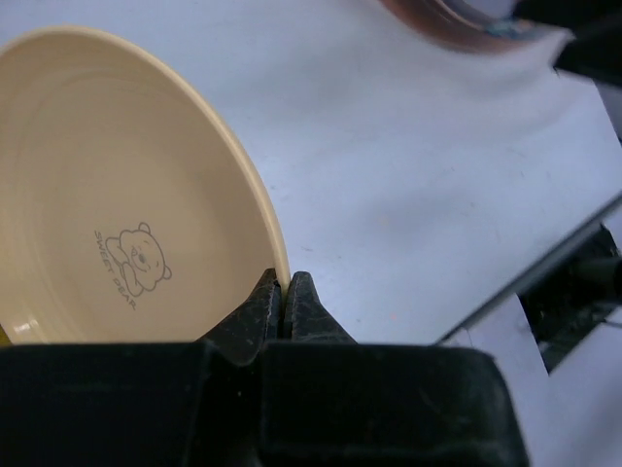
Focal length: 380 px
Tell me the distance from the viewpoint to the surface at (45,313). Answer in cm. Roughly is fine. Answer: Approximately 21cm.
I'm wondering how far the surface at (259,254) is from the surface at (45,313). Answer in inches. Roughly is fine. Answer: ~6in
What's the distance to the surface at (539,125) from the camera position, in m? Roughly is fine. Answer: Somewhere near 0.52m.
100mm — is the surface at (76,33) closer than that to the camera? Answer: no
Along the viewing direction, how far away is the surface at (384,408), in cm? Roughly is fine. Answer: 3cm, roughly.
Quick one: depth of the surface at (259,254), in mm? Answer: Maybe 146mm.
